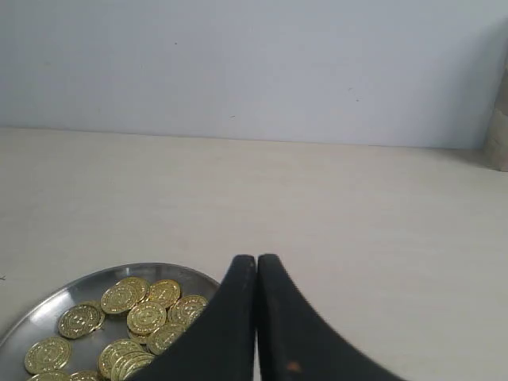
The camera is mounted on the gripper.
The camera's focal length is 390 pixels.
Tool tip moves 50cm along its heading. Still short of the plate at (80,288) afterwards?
no
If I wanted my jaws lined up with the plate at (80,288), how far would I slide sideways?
From here, 16.4cm left.
